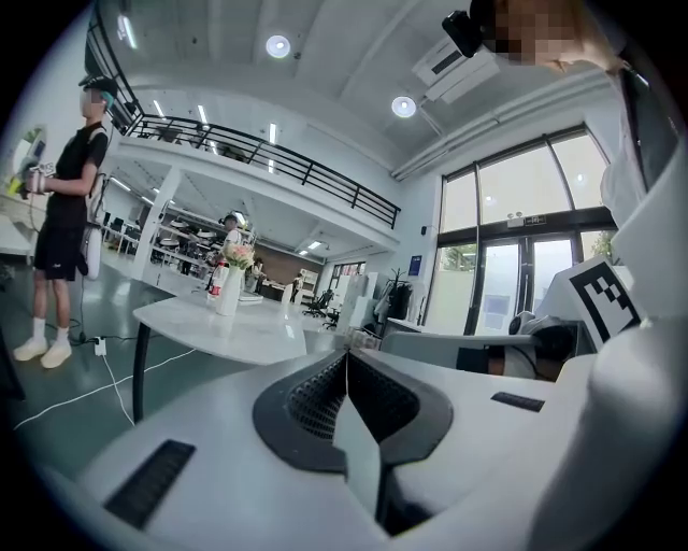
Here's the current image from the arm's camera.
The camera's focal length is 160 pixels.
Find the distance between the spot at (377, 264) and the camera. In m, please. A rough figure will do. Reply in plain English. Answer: The range from the camera to the spot at (377, 264) is 5.0 m.
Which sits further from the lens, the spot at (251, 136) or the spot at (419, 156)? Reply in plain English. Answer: Of the pair the spot at (419, 156) and the spot at (251, 136), the one farther out is the spot at (419, 156).
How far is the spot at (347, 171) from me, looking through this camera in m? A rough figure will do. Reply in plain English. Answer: The depth at the spot at (347, 171) is 4.3 m.
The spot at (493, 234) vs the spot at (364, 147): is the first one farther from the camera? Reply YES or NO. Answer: NO
